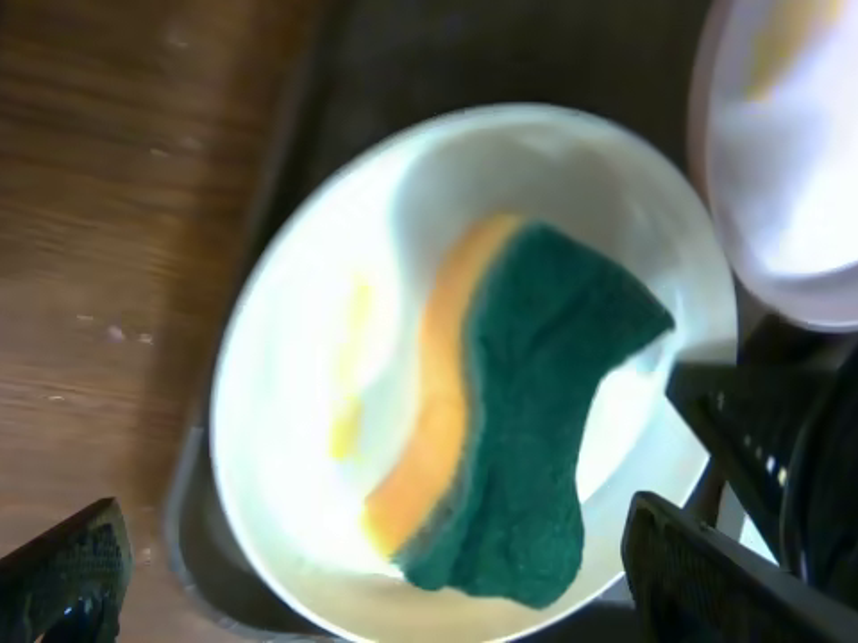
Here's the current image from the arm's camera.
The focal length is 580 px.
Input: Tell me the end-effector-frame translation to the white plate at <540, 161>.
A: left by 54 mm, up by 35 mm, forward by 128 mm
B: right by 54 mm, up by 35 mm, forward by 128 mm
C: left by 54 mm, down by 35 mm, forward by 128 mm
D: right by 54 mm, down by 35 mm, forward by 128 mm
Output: B
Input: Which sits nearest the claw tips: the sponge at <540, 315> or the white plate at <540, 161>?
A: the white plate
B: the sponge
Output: B
